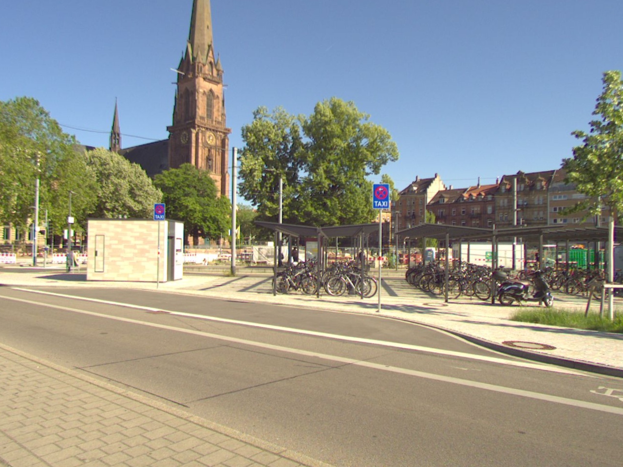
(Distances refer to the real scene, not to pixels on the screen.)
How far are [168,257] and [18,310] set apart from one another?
37.7 ft

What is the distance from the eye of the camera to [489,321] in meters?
11.7

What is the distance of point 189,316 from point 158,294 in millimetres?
5586

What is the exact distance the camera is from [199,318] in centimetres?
1113

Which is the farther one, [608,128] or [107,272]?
[107,272]

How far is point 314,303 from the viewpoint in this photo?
47.9 feet

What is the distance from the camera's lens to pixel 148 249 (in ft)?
71.4

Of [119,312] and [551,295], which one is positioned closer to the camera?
[119,312]

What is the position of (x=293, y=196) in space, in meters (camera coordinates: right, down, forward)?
(-2.39, -4.58, 62.74)

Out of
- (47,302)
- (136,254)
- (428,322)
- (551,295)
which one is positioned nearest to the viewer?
(428,322)

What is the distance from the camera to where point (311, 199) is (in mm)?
62194

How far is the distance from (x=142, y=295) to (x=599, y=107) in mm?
14358

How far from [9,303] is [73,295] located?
2.95 meters

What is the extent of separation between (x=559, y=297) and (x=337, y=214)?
39.3 metres

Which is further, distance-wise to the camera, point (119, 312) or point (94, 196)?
point (94, 196)

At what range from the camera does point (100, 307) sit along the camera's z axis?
43.0 ft

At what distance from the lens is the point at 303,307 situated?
13337mm

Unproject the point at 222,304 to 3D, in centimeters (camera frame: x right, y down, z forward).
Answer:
(-259, 202, 1402)

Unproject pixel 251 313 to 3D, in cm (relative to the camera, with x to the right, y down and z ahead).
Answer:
(-151, 194, 1198)

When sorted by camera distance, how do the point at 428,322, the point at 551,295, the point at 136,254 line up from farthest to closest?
the point at 136,254 > the point at 551,295 > the point at 428,322

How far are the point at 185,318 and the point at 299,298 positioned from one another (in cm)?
603

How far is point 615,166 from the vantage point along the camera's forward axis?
451 inches

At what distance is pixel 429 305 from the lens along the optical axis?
15.7 metres
